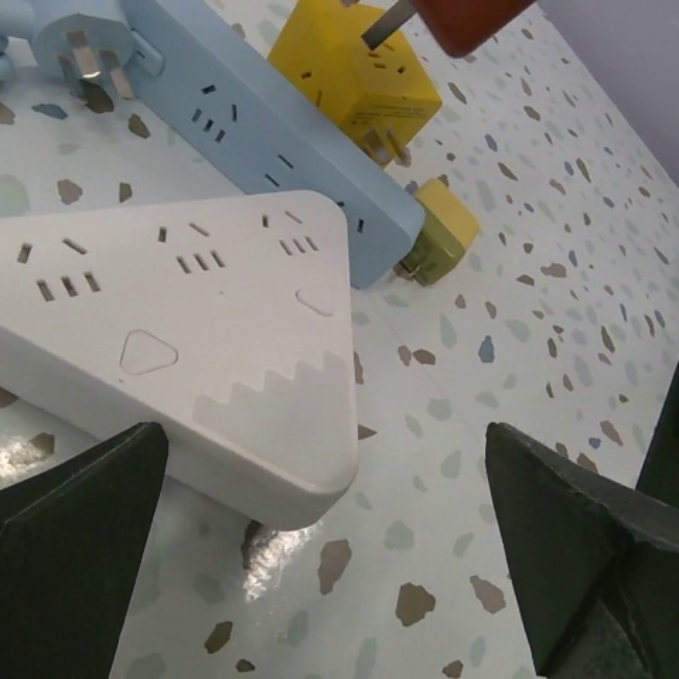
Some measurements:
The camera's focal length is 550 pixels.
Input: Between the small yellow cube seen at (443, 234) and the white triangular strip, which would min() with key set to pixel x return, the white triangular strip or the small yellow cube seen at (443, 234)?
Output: the white triangular strip
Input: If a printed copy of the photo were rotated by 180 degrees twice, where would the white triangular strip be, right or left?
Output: left
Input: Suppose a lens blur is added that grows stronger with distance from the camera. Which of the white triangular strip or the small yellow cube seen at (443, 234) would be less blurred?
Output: the white triangular strip
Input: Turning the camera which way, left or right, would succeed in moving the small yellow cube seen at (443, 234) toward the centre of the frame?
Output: right
